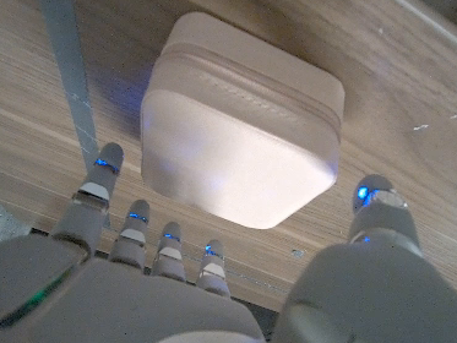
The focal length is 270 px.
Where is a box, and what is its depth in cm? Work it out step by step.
Position in the image: (244, 134)
Edge pixels: (147, 88), (337, 171)
Apparent span = sqrt((337 - 147)**2 + (171 - 88)**2) = 207 px
Physical span ~ 8.9 cm
Distance from the camera = focal length * physical span / apparent span = 270 * 8.9 / 207 = 11.6 cm
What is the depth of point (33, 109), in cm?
22.7
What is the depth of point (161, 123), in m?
0.123
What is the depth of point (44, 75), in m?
0.188
